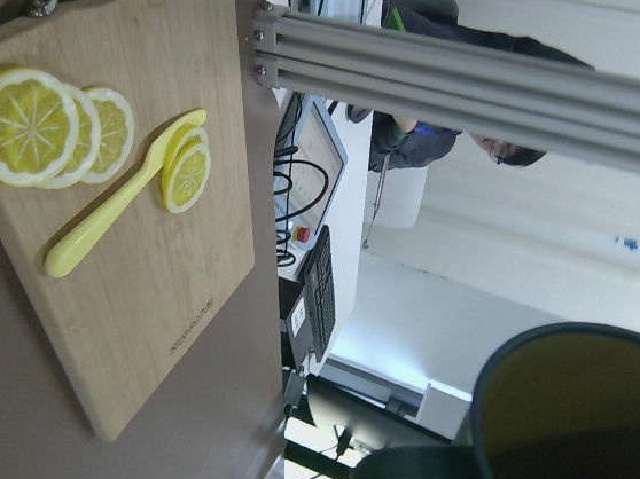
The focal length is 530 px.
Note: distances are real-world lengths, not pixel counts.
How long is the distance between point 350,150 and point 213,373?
2.298ft

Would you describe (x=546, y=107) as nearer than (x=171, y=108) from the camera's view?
No

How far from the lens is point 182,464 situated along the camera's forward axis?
0.630m

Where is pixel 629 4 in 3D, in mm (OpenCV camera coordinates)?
(1160, -886, 2003)

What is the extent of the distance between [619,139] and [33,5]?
39.2 centimetres

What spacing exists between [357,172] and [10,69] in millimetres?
1091

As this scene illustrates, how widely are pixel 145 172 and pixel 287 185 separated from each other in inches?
16.64

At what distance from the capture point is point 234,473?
0.826 metres

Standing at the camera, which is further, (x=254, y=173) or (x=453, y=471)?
(x=254, y=173)

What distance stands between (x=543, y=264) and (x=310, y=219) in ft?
5.660

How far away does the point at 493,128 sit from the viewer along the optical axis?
0.437m

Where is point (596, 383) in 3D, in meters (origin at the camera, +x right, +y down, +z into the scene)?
(0.090, 0.047, 0.172)

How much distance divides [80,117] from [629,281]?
8.187ft

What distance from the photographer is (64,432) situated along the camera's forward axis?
1.331 feet

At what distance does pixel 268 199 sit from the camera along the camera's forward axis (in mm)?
620

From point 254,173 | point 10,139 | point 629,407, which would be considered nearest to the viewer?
point 629,407

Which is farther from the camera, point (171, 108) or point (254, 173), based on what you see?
point (254, 173)

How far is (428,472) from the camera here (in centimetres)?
13.7

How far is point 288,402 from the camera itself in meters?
1.171

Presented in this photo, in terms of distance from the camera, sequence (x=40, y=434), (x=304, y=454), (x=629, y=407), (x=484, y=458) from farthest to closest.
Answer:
(x=304, y=454) → (x=40, y=434) → (x=629, y=407) → (x=484, y=458)

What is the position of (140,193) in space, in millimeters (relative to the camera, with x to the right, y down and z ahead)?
(-126, -33, 377)

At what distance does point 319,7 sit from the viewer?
30.51 inches

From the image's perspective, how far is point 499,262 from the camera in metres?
2.454
